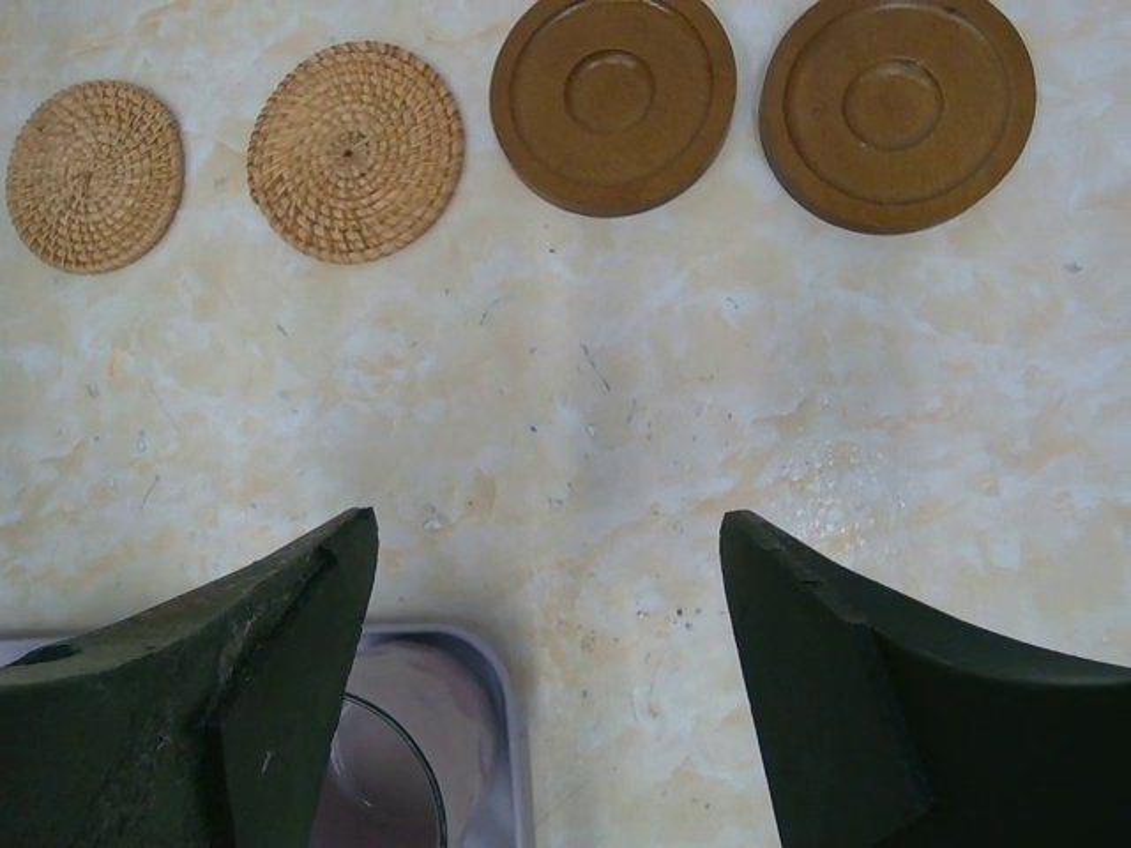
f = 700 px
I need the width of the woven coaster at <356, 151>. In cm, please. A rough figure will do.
Approximately 11 cm.
